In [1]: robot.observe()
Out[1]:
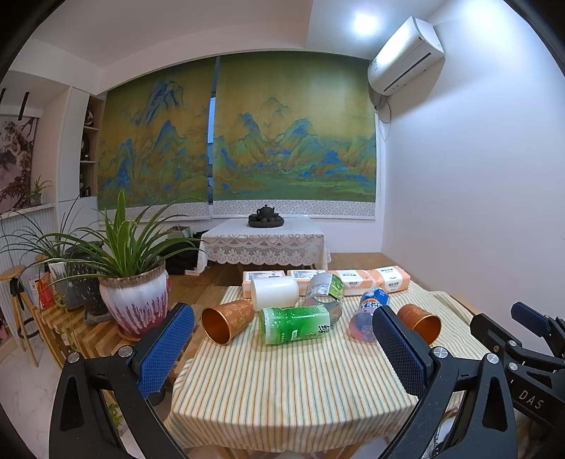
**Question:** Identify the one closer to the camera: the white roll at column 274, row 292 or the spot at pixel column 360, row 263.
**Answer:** The white roll at column 274, row 292 is closest.

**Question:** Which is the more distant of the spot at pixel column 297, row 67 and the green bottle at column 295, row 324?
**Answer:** The spot at pixel column 297, row 67 is the more distant one.

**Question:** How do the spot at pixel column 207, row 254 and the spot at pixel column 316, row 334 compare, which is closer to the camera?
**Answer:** The spot at pixel column 316, row 334 is nearer.

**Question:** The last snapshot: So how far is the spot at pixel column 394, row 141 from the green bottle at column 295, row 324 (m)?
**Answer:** approx 1.84 m

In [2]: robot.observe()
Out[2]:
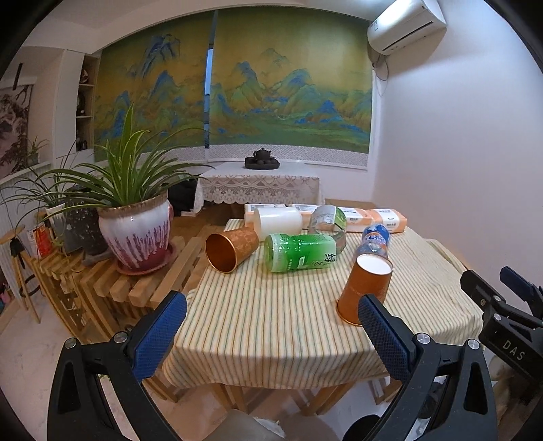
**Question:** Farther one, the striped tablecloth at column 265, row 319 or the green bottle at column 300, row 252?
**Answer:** It's the green bottle.

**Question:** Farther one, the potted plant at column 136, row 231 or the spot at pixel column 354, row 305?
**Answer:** My answer is the potted plant at column 136, row 231.

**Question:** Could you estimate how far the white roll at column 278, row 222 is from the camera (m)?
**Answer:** Its depth is about 0.44 m.

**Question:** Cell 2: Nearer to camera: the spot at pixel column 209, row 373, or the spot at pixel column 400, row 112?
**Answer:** The spot at pixel column 209, row 373 is nearer.

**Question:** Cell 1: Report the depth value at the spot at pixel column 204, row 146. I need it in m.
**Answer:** Roughly 1.74 m.

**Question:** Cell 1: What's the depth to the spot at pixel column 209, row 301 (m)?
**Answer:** It's 1.07 m away.

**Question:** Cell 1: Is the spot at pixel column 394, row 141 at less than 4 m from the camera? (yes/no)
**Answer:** yes

